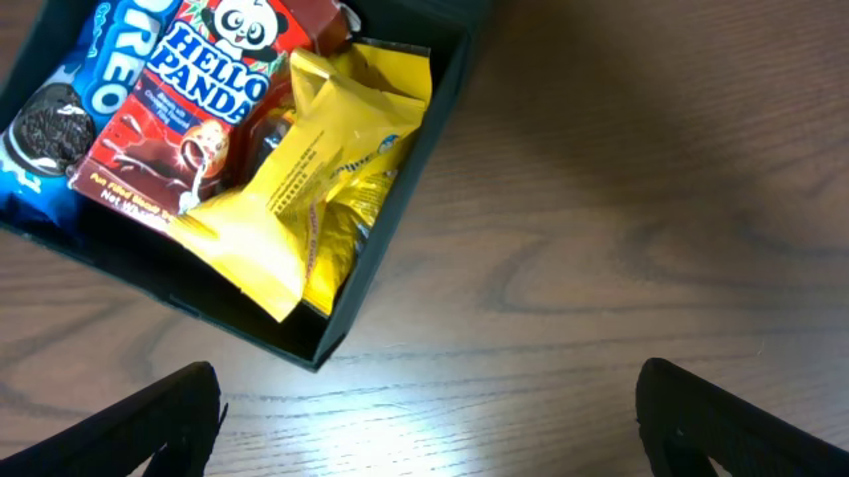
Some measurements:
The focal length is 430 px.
**Does the end effector have to travel left to line up with the packet at 248,231? Return JSON.**
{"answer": true}

**What's the depth to the packet at 248,231 (mm)? Return JSON.**
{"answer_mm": 199}

